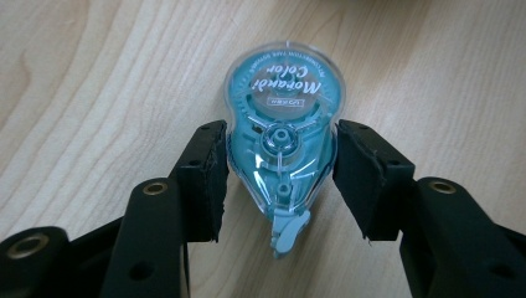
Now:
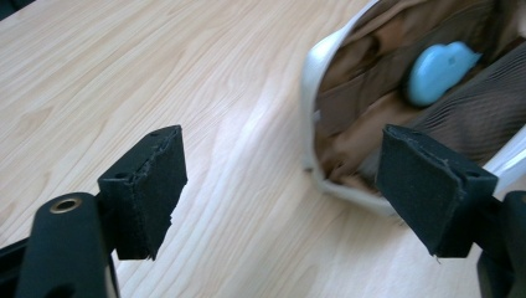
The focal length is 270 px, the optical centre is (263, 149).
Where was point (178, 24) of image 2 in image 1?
out of view
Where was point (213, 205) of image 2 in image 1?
[145, 24]
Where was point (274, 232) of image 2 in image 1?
[240, 50]
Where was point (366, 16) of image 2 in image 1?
out of view
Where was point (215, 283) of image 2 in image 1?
[161, 124]
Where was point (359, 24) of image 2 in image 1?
out of view
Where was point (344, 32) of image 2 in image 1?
out of view
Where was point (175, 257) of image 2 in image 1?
[96, 99]
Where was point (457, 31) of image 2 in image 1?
out of view
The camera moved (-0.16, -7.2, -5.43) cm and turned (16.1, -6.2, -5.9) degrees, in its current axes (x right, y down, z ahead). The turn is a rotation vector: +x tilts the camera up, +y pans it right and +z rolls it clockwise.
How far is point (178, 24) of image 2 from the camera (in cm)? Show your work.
Same point in image 1: out of view, so can't triangulate
Estimated depth ≈ 32.5 cm
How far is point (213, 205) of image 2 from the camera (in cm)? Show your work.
Same point in image 1: (145, 24)
Lens distortion: small
Without the rotation = (145, 24) rotated by (-16.1, 6.2, 5.9) degrees = (195, 102)
Parallax in y = 102 − 205 = -103 px
Pixels from centre = 102 − 149 = -47 px
Depth = (focal length × move down − pixels from centre × move ahead) / parallax = (270 × (-7.2) − (-47) × (-5.43)) / (-103) = (-1944 − 255.21) / (-103) = -2199.21 / (-103) = 21.4 cm
